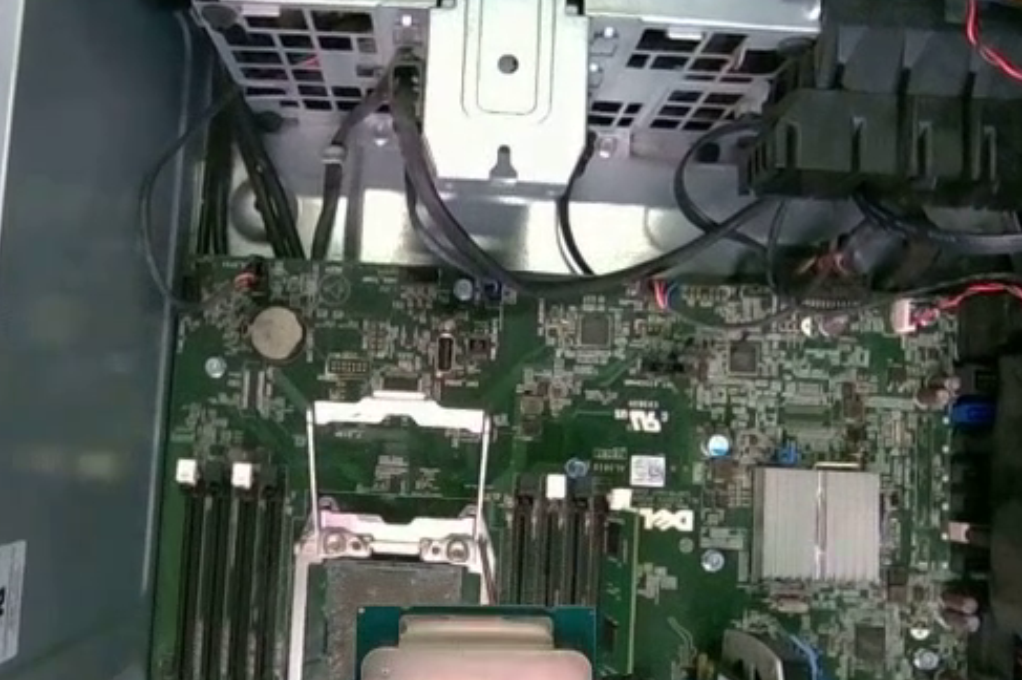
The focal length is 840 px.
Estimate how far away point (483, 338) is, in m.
0.323
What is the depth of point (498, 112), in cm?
24.7
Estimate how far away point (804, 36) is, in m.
0.254
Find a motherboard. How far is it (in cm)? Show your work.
Location: (397, 435)
Edges: (160, 528), (946, 555)
Apparent size = √((946 − 160)² + (555 − 528)²) = 786 px
Real size ≈ 30.0 cm
Distance from the camera = focal length × real size ÷ apparent size = 840 × 30.0 ÷ 786 = 32.1 cm
